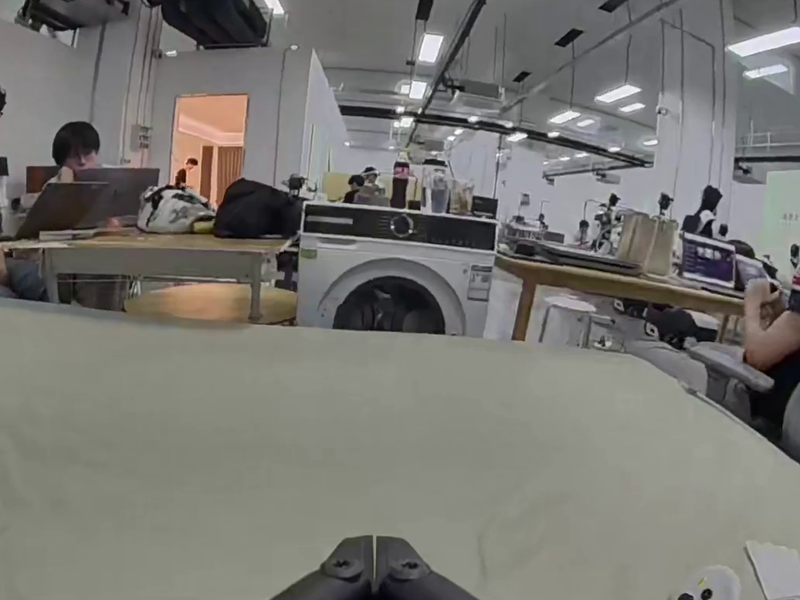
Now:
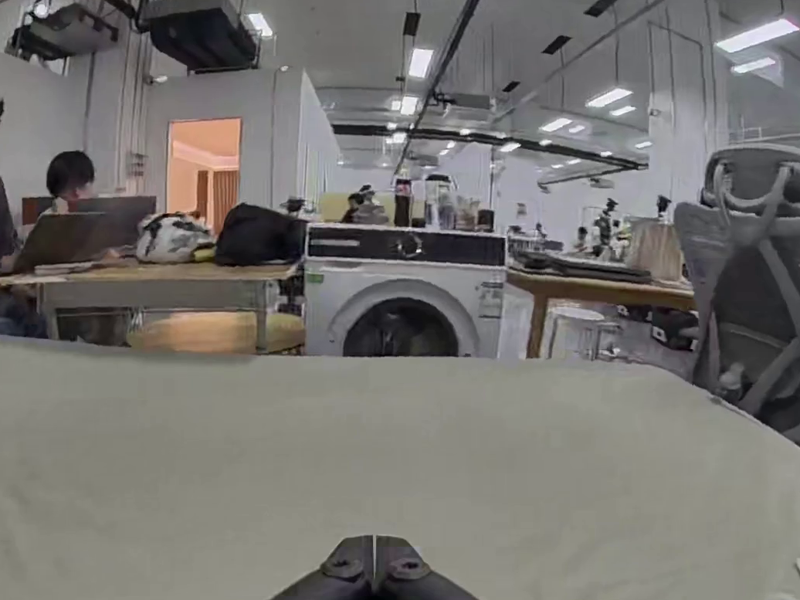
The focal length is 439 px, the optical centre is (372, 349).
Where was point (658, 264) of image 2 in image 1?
[647, 257]
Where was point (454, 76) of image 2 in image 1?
[464, 63]
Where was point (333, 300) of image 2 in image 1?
[326, 275]
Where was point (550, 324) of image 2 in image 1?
[541, 312]
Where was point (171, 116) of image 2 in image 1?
[179, 91]
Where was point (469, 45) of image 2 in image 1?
[481, 34]
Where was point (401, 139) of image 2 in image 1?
[408, 123]
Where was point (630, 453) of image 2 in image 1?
[595, 431]
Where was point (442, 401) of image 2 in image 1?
[420, 373]
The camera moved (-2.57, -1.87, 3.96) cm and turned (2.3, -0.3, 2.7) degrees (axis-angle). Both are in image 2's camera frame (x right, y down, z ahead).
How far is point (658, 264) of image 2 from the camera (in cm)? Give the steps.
Match in image 1: (647, 257)
Lens distortion: too large to triangulate
Depth by eye ≈ 123.5 cm
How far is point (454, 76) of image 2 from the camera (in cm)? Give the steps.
Match in image 1: (464, 63)
Lens distortion: too large to triangulate
Depth by eye ≈ 730.1 cm
